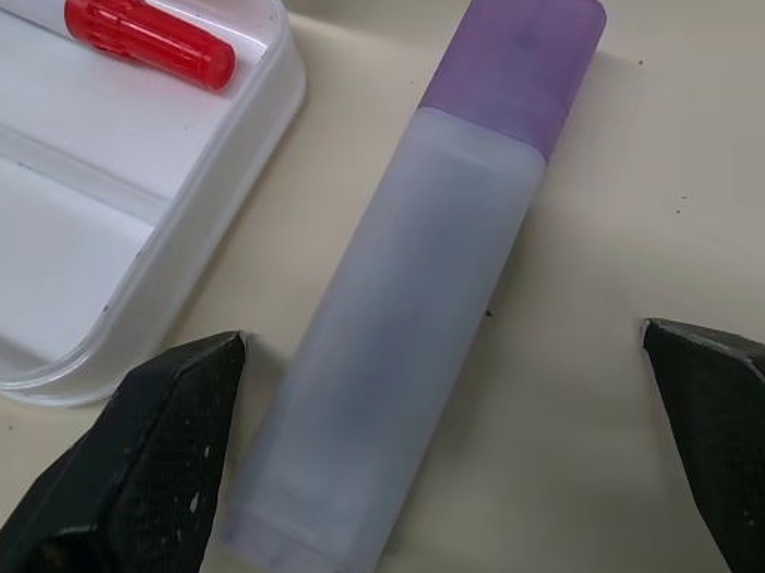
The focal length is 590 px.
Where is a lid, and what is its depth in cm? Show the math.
Position in the image: (509, 75)
Endpoints: (457, 31), (579, 83)
Apparent size = √((579 − 457)² + (83 − 31)²) = 133 px
True size ≈ 2.4 cm
Distance from the camera = focal length × true size / apparent size = 590 × 2.4 / 133 = 10.6 cm
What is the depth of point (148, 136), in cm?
11.8
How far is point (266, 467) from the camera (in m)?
0.086
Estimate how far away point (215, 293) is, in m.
0.110
